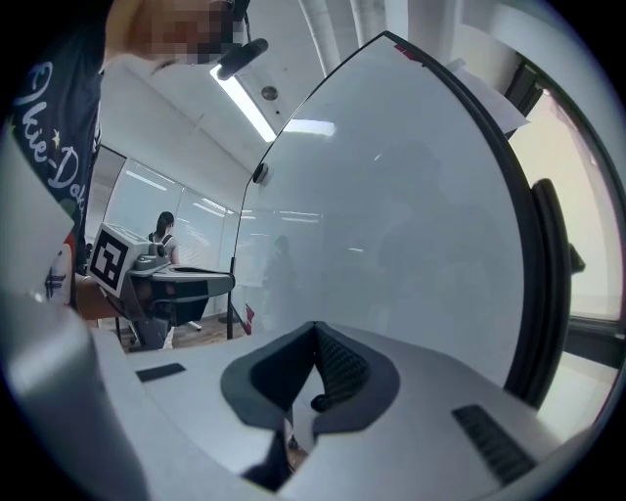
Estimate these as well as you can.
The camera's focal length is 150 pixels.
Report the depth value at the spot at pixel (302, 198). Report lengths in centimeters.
31 centimeters.
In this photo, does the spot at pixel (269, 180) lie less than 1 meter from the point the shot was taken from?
Yes.
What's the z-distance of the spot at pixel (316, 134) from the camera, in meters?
0.31 meters.
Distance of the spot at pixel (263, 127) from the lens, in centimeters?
156 centimeters.
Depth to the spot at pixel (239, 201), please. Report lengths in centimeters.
321 centimeters.
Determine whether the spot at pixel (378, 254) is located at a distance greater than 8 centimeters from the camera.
Yes.
